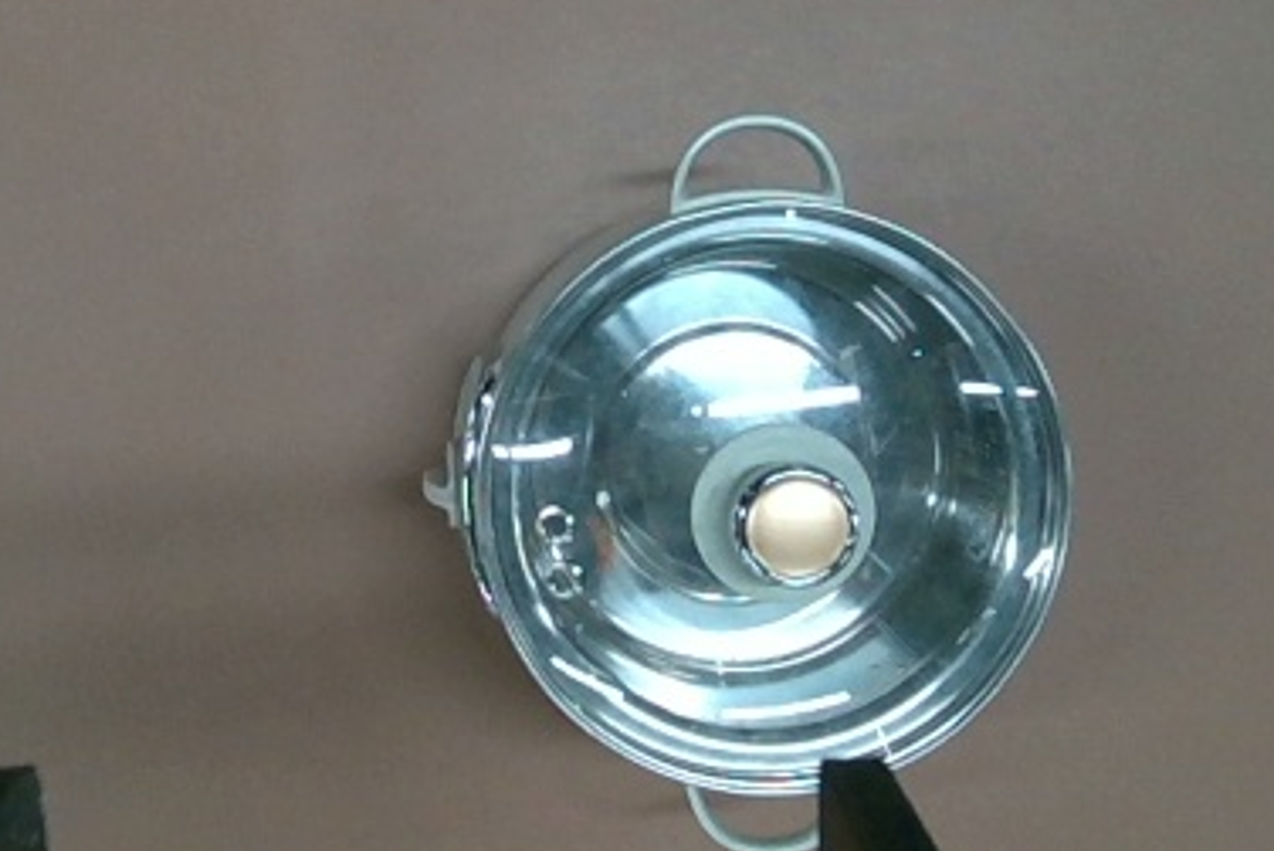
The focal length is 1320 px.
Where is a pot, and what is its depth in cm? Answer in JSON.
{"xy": [774, 523], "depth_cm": 48.7}
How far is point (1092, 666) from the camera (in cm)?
66.9
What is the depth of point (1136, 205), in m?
0.662
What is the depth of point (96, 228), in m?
0.663
